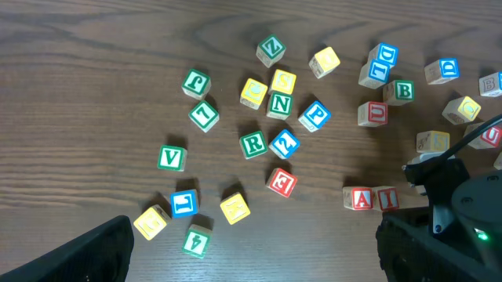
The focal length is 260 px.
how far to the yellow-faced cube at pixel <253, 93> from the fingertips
0.275 m
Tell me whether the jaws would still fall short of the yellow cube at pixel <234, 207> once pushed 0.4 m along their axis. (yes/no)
no
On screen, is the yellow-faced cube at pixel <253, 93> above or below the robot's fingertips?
above
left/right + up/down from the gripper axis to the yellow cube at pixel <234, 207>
0.024 m to the left and 0.150 m down
